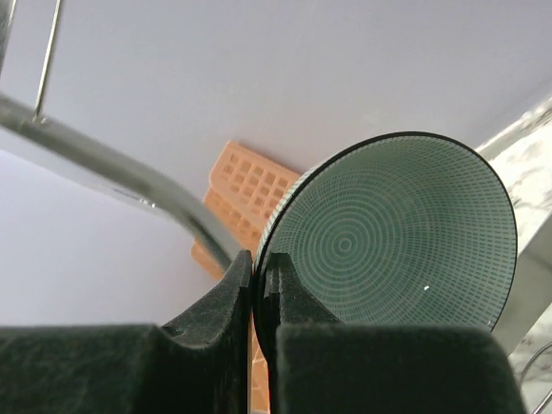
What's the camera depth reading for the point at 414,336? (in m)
0.034 meters.
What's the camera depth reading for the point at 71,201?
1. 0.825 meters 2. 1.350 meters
1
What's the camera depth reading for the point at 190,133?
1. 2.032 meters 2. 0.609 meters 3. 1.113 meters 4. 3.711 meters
2
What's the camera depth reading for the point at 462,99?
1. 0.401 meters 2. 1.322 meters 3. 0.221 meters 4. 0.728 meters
1
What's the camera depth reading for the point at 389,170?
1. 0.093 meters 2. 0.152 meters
2
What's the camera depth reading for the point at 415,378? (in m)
0.032 meters.
